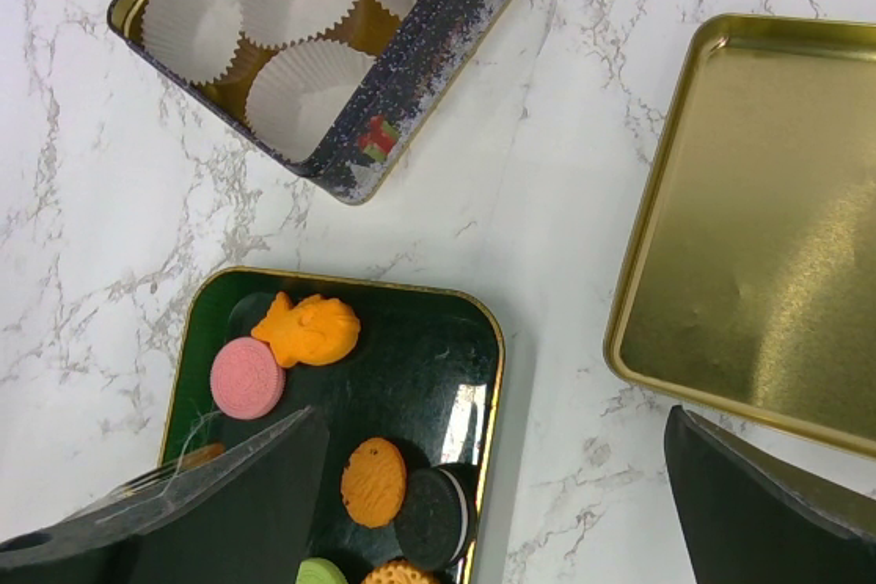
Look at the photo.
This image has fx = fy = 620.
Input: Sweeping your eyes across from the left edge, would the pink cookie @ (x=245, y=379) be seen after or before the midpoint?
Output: before
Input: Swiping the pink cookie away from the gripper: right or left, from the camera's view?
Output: left
